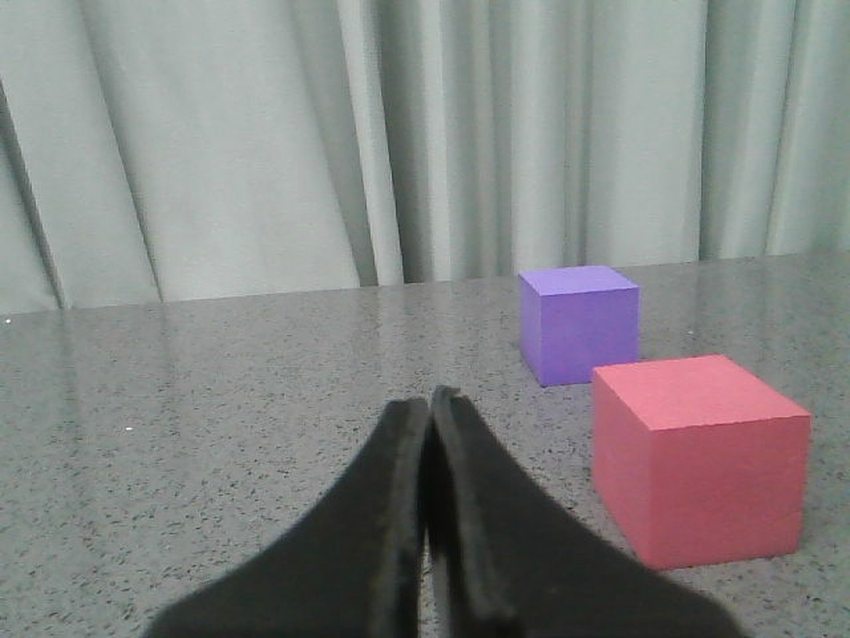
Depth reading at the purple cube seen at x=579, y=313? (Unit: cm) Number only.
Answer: 39.5
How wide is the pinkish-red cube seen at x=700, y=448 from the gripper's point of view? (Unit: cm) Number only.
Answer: 8.8
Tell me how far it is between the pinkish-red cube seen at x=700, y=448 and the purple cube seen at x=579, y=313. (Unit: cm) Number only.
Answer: 16.6
